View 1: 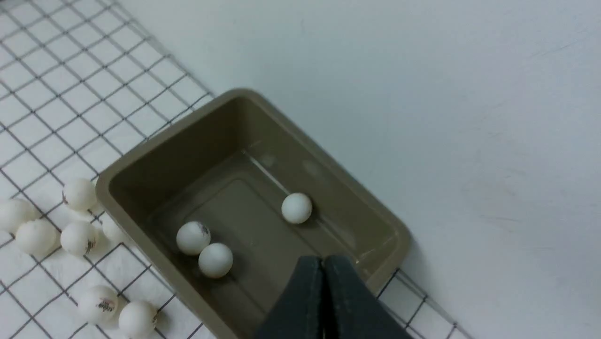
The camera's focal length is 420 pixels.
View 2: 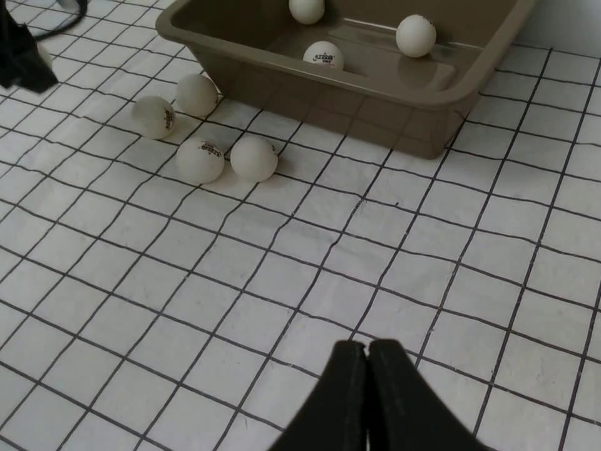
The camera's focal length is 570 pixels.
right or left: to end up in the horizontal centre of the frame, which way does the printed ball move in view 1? right
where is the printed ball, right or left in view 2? left
